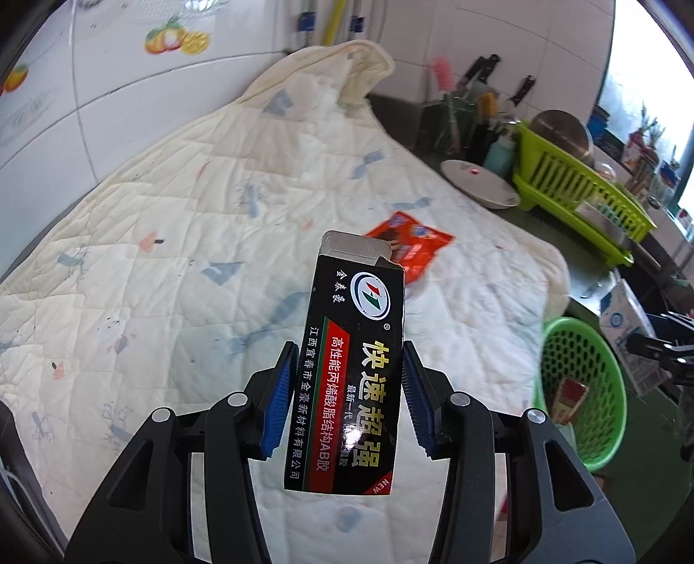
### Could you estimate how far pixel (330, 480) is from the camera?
roughly 7.9 cm

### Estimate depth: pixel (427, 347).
roughly 24.9 cm

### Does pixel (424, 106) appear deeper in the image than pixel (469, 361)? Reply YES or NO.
YES

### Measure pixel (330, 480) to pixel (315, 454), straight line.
roughly 1.3 cm

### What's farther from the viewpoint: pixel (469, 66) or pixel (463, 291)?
pixel (469, 66)

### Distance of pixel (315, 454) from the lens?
roughly 8.3 cm

